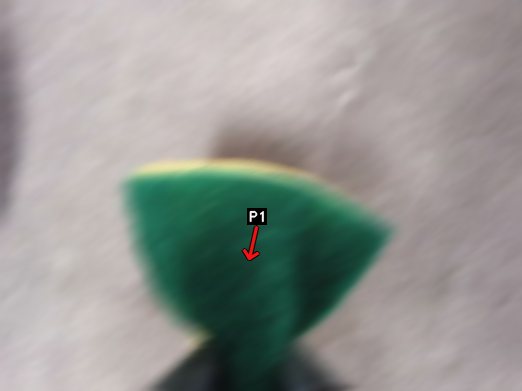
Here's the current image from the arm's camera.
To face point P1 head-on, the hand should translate 0.1 centimetres right and 3.0 centimetres up.
